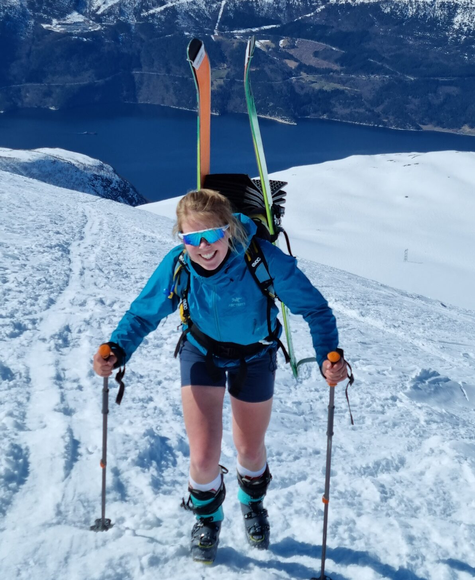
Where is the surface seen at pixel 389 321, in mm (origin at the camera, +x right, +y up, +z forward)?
(3233, -672, 11211)

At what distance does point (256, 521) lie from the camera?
3.19 m

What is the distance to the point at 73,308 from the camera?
7.69 metres

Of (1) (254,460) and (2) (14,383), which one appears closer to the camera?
(1) (254,460)

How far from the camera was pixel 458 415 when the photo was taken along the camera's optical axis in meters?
5.94

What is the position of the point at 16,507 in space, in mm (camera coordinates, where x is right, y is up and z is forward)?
(-1353, -1328, 3236)

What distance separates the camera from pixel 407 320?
1206 centimetres

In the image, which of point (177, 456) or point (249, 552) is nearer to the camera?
point (249, 552)

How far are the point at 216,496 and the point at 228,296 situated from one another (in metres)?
1.18

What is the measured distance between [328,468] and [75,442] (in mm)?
2062

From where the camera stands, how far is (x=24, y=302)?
7477 mm

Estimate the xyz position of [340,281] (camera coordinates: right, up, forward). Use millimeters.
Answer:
(3236, 283, 16672)

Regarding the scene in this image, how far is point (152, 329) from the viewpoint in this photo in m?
3.01

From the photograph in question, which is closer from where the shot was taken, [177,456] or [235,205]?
[235,205]

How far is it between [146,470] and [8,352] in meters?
2.51

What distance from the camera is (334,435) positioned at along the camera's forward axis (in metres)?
4.94

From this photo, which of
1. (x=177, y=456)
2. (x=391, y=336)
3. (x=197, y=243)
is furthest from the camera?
(x=391, y=336)

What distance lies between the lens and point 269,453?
438 centimetres

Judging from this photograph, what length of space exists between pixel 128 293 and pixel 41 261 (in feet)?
8.00

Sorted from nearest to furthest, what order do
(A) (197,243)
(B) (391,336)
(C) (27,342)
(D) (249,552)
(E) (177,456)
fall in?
(A) (197,243) → (D) (249,552) → (E) (177,456) → (C) (27,342) → (B) (391,336)

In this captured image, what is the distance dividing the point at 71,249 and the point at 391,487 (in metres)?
9.62

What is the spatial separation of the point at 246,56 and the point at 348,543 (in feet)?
11.5

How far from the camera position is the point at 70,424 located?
170 inches
